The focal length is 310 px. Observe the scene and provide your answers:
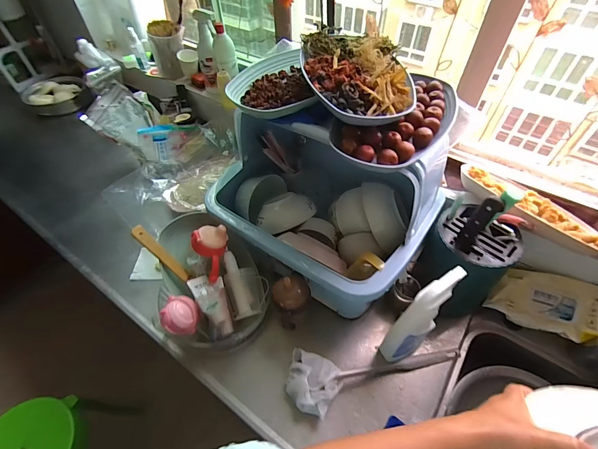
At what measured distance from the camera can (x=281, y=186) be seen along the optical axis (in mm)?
820

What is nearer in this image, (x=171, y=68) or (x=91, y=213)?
(x=91, y=213)

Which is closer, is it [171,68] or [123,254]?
[123,254]

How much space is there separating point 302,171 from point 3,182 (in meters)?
0.957

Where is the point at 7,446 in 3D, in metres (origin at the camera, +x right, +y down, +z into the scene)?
(-0.728, 0.553, 0.780)

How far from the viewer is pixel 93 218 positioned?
86.3 cm

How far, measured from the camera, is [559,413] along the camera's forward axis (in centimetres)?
38.7

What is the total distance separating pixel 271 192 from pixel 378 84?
0.391 m

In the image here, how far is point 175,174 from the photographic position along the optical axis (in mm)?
933

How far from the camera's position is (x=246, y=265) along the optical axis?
0.694 m

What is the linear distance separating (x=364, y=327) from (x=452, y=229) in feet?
0.938

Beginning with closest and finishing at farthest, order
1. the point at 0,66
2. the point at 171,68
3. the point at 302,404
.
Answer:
1. the point at 302,404
2. the point at 171,68
3. the point at 0,66

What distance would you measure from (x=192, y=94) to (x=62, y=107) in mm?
600

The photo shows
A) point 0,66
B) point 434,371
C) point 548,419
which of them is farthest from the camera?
point 0,66

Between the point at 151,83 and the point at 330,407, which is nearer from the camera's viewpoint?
the point at 330,407

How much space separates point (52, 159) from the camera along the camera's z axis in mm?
1051

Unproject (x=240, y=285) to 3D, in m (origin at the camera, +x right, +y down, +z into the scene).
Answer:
(-0.124, 0.130, 0.663)

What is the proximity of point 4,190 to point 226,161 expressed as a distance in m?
0.692

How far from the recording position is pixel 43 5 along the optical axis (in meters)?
1.238

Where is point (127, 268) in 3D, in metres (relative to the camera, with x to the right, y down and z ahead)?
(-0.433, 0.111, 0.788)

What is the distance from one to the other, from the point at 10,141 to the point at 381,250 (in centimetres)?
133.5

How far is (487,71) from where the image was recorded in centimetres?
64.3

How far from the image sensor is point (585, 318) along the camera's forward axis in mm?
629
